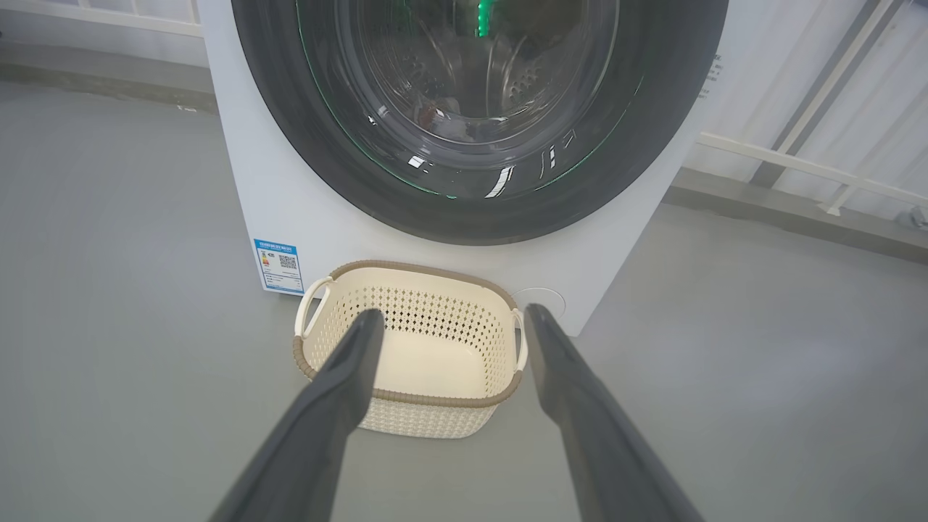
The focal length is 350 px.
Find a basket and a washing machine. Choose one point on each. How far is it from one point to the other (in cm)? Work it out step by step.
Basket: pixel (449, 367), depth ~ 56.9 cm
Washing machine: pixel (459, 131), depth ~ 45.1 cm
Difference in the image plane ~ 33.9 cm
Depth difference = 56.9 - 45.1 = 11.8 cm
Total distance = sqrt(difference in the image plane**2 + depth difference**2) = sqrt(33.9**2 + 11.8**2) = 35.9 cm
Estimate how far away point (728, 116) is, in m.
1.25
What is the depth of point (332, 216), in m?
0.50
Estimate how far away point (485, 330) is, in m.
0.57
